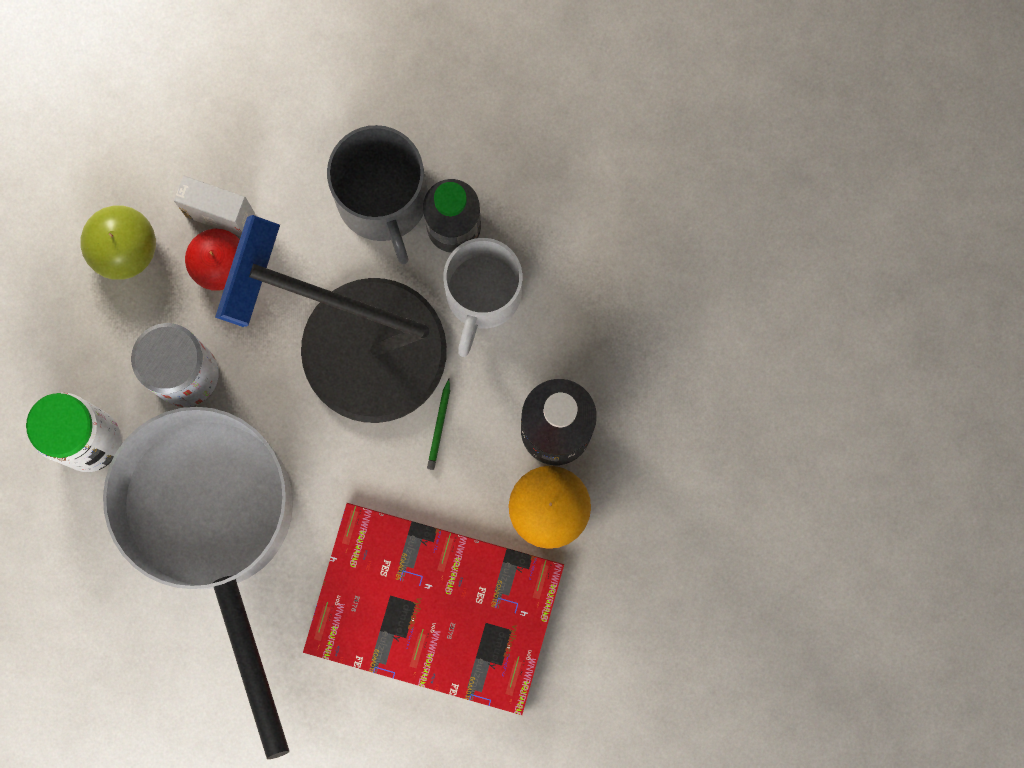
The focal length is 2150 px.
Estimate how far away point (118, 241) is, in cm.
206.1
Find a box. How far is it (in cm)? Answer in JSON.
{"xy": [213, 205], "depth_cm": 205.0}
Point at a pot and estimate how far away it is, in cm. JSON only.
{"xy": [205, 522], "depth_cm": 209.1}
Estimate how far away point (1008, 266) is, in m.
2.126
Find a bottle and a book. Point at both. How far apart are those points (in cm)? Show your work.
Bottle: pixel (451, 214), depth ≈ 199.8 cm
Book: pixel (434, 608), depth ≈ 206.5 cm
Offset in the image plane ≈ 37.3 cm
Depth offset = 206.5 - 199.8 = 6.7 cm
Straight-line distance = sqrt(offset in the image plane^2 + depth offset^2) = sqrt(37.3^2 + 6.7^2) = 37.9 cm
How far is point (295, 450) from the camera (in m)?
2.103
